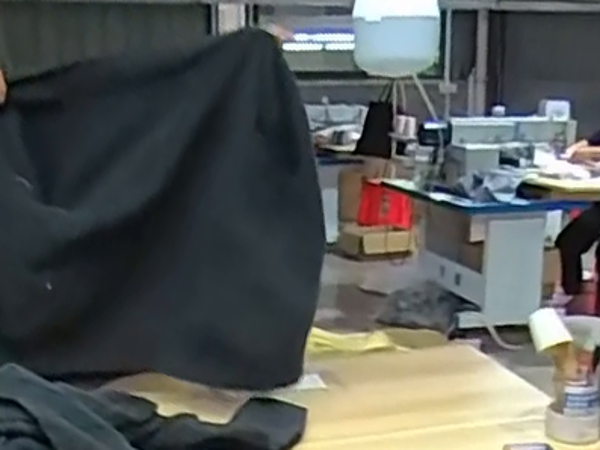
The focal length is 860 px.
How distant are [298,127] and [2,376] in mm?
647

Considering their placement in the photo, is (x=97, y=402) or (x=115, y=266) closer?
(x=97, y=402)

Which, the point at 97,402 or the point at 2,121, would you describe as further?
the point at 2,121

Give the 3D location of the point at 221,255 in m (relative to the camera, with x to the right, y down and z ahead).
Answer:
(-0.135, 0.053, 1.464)

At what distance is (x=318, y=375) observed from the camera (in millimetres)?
1698

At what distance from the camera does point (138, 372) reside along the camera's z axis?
1.541 meters

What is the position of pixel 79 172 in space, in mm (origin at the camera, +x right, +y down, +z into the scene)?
(-378, -89, 1459)

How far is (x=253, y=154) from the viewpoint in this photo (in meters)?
1.430

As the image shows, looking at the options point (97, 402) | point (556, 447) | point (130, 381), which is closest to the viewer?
point (97, 402)

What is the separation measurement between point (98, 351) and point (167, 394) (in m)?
0.155

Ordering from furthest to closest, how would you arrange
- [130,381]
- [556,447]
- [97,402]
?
[130,381] > [556,447] > [97,402]

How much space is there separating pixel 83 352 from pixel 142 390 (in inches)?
5.28

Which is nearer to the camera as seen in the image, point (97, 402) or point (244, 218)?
point (97, 402)

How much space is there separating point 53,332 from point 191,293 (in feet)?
0.839

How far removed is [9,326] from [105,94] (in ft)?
1.433

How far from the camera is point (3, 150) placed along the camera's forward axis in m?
1.448

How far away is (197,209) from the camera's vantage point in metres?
1.455

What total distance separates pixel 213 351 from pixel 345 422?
261 millimetres

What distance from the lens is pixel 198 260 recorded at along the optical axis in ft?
4.801

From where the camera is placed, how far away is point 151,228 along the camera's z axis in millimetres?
1458

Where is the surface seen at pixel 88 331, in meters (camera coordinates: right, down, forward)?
(-0.372, 0.187, 1.496)

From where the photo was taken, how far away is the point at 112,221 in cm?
146.5

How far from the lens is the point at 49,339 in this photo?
1.498 meters
